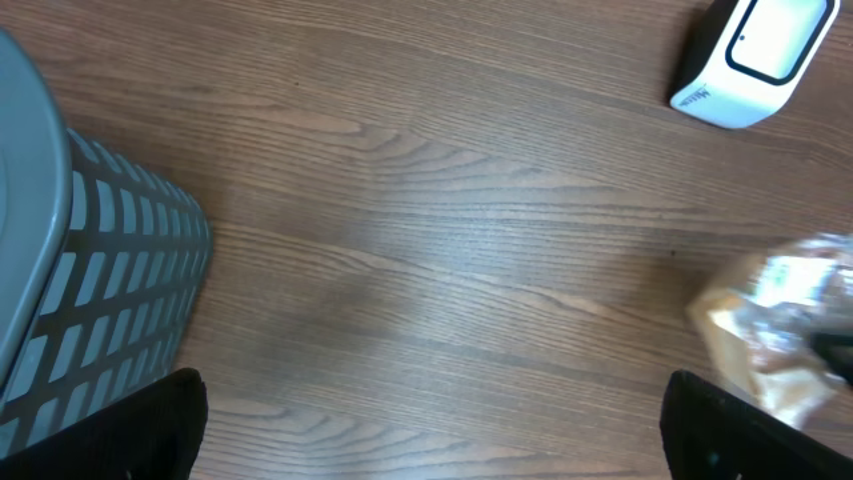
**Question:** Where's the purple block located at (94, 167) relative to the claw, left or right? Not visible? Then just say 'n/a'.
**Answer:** n/a

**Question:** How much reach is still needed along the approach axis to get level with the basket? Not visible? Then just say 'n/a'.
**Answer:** 9.8 cm.

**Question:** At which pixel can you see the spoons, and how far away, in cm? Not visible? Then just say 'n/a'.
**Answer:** n/a

